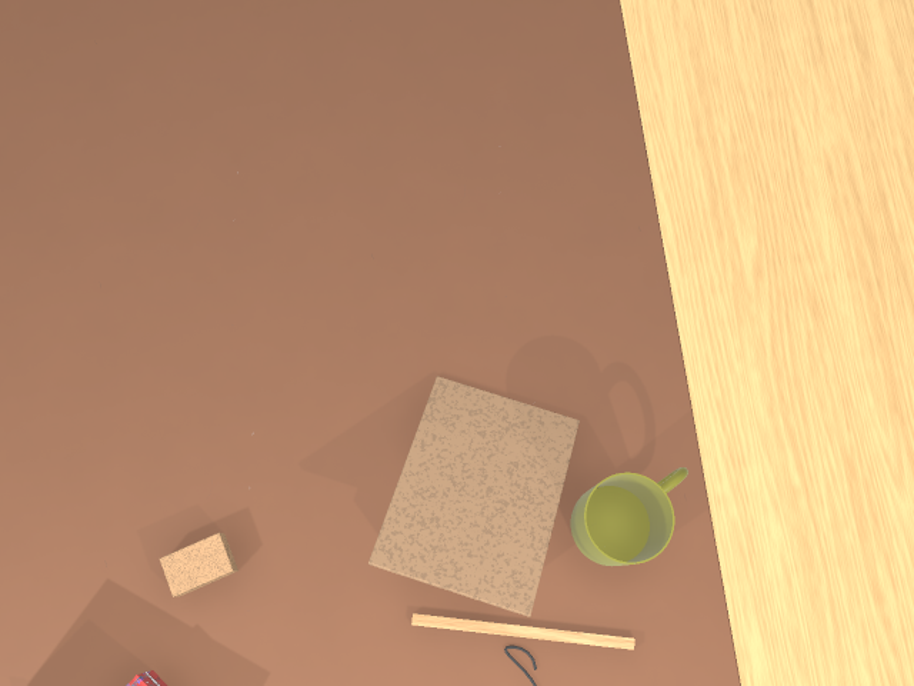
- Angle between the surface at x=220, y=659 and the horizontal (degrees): 0
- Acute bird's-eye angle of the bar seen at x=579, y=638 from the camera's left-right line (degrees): 6
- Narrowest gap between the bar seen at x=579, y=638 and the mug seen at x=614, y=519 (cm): 6.6
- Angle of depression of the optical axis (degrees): 76
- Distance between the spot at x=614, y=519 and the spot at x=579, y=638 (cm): 12.1
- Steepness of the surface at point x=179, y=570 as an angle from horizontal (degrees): 0
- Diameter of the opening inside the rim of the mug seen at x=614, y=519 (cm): 7.8
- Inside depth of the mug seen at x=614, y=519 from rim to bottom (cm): 10.1
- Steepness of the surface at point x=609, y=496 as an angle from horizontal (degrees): 0
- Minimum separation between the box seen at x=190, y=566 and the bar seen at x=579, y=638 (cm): 17.9
